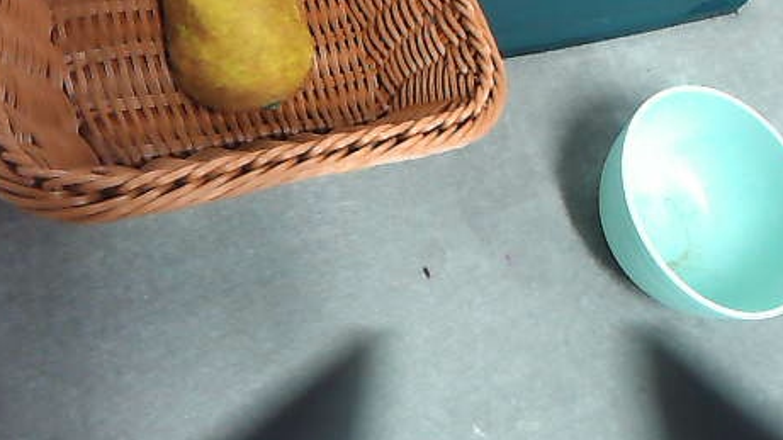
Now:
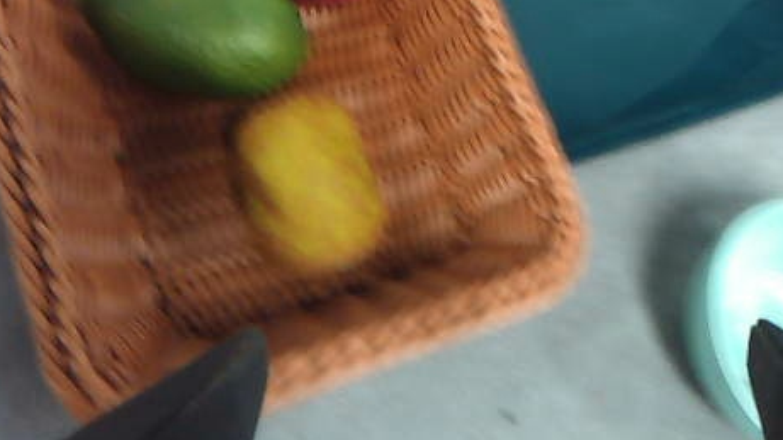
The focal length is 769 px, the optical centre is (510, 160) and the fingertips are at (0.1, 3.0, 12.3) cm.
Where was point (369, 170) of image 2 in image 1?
[299, 15]
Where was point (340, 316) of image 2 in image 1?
[264, 144]
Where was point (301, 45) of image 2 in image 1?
out of view
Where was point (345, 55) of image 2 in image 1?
out of view
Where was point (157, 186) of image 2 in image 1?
[84, 27]
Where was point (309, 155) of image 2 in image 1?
out of view
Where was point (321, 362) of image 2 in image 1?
[243, 162]
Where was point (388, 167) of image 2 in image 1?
[318, 38]
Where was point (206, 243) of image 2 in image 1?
[131, 83]
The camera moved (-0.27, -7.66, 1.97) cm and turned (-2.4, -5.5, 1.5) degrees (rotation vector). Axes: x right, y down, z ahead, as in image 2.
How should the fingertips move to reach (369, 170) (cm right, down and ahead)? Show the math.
In image 1: (299, 15)
Lens distortion: small
With the camera's turn undone = (299, 15) rotated by (2.4, 5.5, -1.5) degrees = (371, -11)
Parallax in y = -11 - 170 = -181 px
Pixels from centre = -11 - 160 = -171 px
Depth = (focal length × move down - pixels from centre × move ahead) / parallax = (769 × (-7.66) - (-171) × 1.97) / (-181) = (-5890.54 - (-336.87)) / (-181) = -5553.67 / (-181) = 30.7 cm
Right of the camera = (x - centre x) × depth / focal length = (369 - 510) × 30.7 / 769 = -5.6 cm
Down from the camera = (y - centre y) × depth / focal length = (170 - 160) × 30.7 / 769 = 0.4 cm
Offset = (right, down, depth) - fingertips = (-5.6, 0.4, 30.7) - (0.1, 3.0, 12.3) = (-5.7, -2.6, 18.4) cm
Between the fingers? no
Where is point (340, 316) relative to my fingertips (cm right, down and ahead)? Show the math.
In image 1: (264, 144)
Lens distortion: small
With the camera's turn undone = (264, 144) rotated by (2.4, 5.5, -1.5) degrees = (342, 118)
Parallax in y = 118 - 316 = -198 px
Pixels from centre = 118 - 160 = -42 px
Depth = (focal length × move down - pixels from centre × move ahead) / parallax = (769 × (-7.66) - (-42) × 1.97) / (-198) = (-5890.54 - (-82.74)) / (-198) = -5807.8 / (-198) = 29.3 cm
Right of the camera = (x - centre x) × depth / focal length = (340 - 510) × 29.3 / 769 = -6.5 cm
Down from the camera = (y - centre y) × depth / focal length = (316 - 160) × 29.3 / 769 = 5.9 cm
Offset = (right, down, depth) - fingertips = (-6.5, 5.9, 29.3) - (0.1, 3.0, 12.3) = (-6.6, 2.9, 17.0) cm
Between the fingers? no
